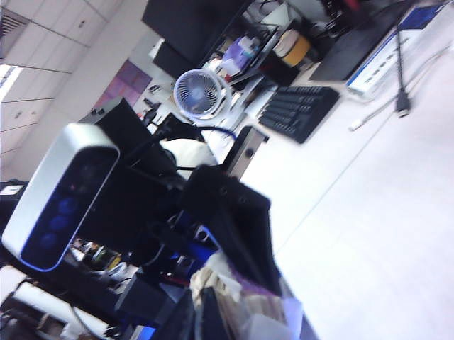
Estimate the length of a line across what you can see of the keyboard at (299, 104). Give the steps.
Physical size ~ 13.3 cm
Endpoints: (279, 132), (313, 86)
Size in pixels = sqrt((313 - 279)**2 + (132 - 86)**2) = 57 px
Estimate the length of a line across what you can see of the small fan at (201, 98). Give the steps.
Physical size ~ 21.5 cm
Endpoints: (188, 116), (218, 76)
Size in pixels = sqrt((218 - 188)**2 + (116 - 76)**2) = 50 px
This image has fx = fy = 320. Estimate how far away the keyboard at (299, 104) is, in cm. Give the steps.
Distance = focal length * physical size / size in pixels = 320 * 13.3 / 57 = 74.7 cm
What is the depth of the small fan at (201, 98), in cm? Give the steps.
Distance = focal length * physical size / size in pixels = 320 * 21.5 / 50 = 137.6 cm
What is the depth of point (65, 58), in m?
5.007
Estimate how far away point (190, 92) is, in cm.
135.3
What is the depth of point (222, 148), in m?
1.380
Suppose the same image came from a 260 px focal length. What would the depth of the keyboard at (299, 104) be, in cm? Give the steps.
Distance = focal length * physical size / size in pixels = 260 * 13.3 / 57 = 60.7 cm
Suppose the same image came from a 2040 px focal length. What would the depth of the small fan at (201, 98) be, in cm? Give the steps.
Distance = focal length * physical size / size in pixels = 2040 * 21.5 / 50 = 877.2 cm
